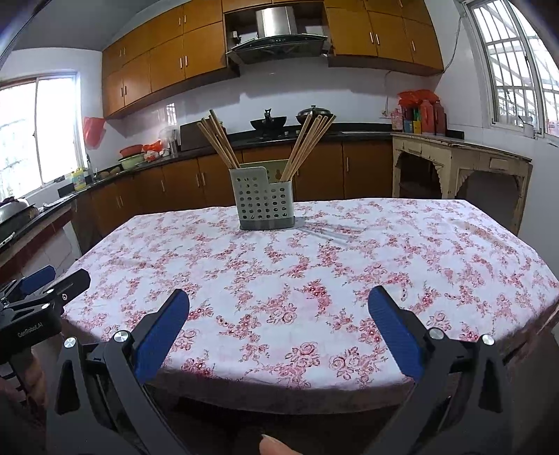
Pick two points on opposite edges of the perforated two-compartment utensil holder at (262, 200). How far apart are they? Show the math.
Real size ≈ 12.7 cm
Edge pixels: (235, 199), (292, 193)
Size in the image = √((292 - 235)² + (199 - 193)²) = 57 px
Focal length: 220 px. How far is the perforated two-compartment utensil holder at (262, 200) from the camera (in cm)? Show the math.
Distance = focal length · real size / size in the image = 220 · 12.7 / 57 = 49.0 cm
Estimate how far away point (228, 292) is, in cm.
30.7
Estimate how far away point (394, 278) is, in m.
0.290
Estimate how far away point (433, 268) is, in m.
0.290
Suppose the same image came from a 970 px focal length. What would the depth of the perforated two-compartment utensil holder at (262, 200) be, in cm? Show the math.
Distance = focal length · real size / size in the image = 970 · 12.7 / 57 = 216.1 cm
